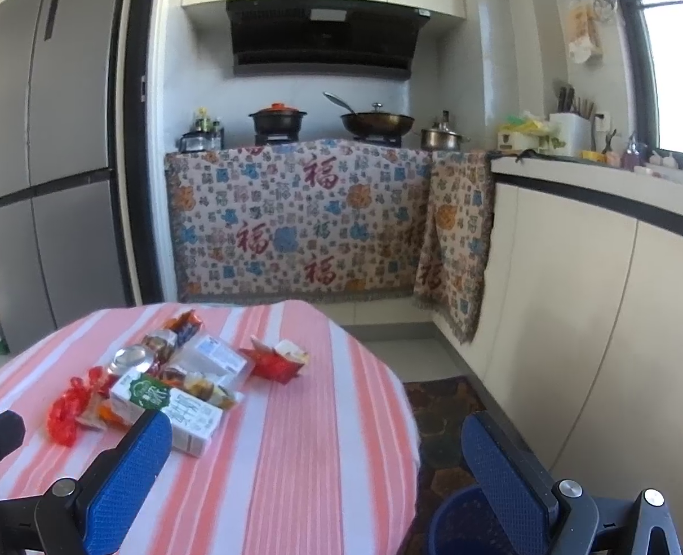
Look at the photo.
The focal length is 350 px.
point <387, 456> camera depth: 0.330 metres
depth to point <274, 547>: 0.224 metres
dist point <50, 454> to the blue bin at <463, 549>: 0.753 metres
